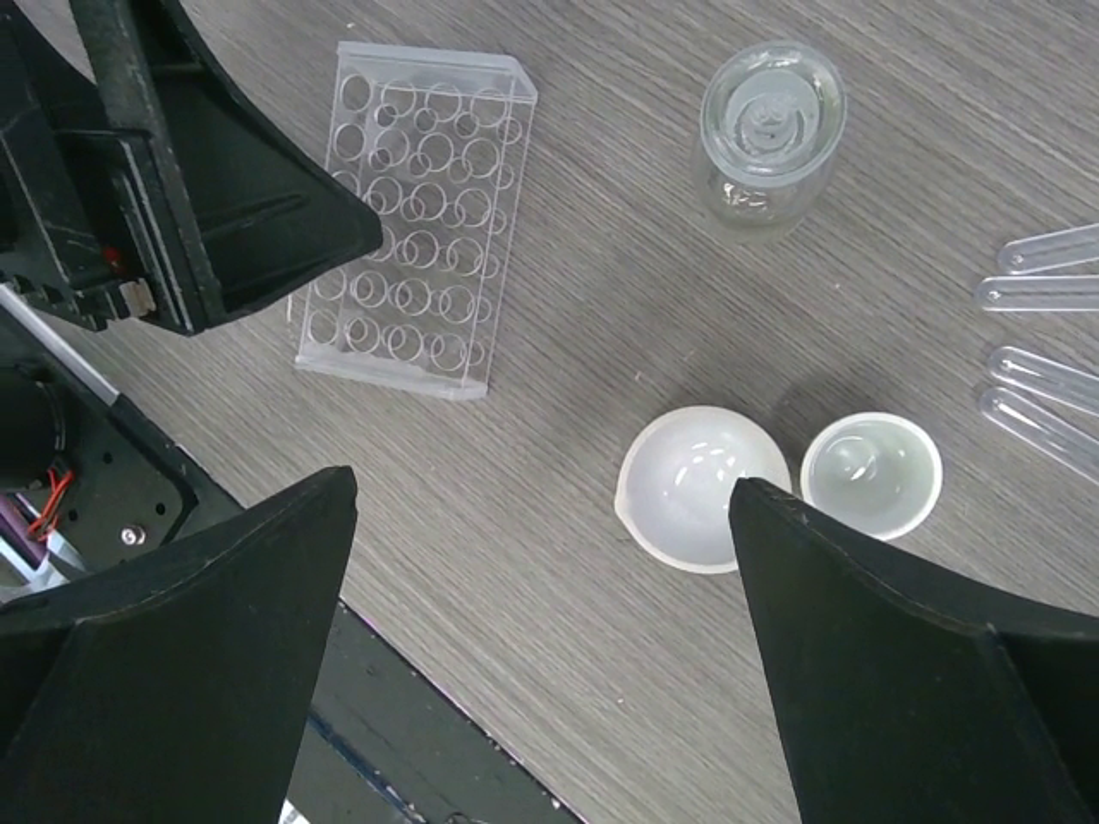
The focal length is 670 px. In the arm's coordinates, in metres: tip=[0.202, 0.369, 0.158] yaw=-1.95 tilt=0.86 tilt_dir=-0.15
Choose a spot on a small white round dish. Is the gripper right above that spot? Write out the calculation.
Small white round dish: pixel (684, 464)
Going straight down, the gripper lands at: (629, 441)
Offset right in the picture ≈ 0.023 m
Offset up in the picture ≈ -0.007 m
Picture right, in the arm's axes = (cos(yaw), sin(yaw)) = (cos(-1.95), sin(-1.95)) = (-0.370, -0.929)
Picture up, in the arm's axes = (-sin(yaw), cos(yaw)) = (0.929, -0.370)
Move = offset right * picture right + offset up * picture up = 0.023 * (-0.370, -0.929) + (-0.007) * (0.929, -0.370) = (-0.015, -0.019) m
New position = tip + move = (0.202, 0.369) + (-0.015, -0.019) = (0.187, 0.350) m
Length of the move = sqrt((-0.015)^2 + (-0.019)^2) = 0.024 m
Lined up (within 0.02 m)? 0.024 >= 0.02, so no
